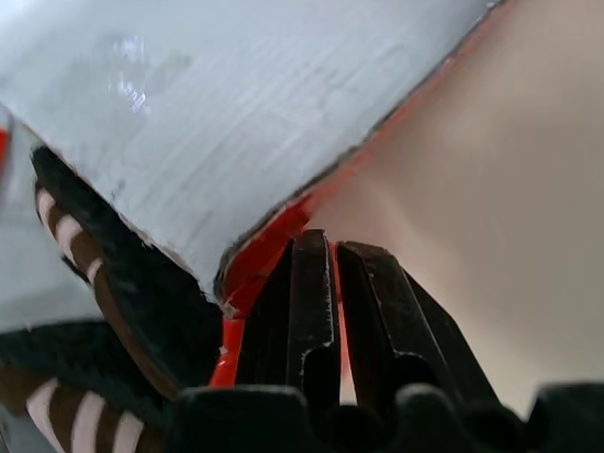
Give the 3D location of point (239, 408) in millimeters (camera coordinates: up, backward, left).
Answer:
(-23, -54, 8)

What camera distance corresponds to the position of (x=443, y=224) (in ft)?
0.516

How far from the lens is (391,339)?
65 mm

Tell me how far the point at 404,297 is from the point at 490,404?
2.1cm

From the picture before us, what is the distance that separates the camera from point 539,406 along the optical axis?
2.26 inches

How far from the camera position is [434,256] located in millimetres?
159

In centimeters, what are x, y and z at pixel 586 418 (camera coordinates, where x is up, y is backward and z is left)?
(-2.4, -5.4, -3.6)

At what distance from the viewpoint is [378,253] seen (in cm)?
8.7

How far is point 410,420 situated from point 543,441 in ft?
0.052

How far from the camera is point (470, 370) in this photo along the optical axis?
0.064m

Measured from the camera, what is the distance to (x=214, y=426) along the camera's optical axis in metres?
0.052

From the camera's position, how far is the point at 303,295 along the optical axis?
0.236 feet

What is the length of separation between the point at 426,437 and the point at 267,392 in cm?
2.1

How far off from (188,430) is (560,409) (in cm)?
4.7

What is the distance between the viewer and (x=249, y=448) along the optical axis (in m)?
0.049

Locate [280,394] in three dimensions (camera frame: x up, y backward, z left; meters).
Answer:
(-0.022, -0.056, 0.003)
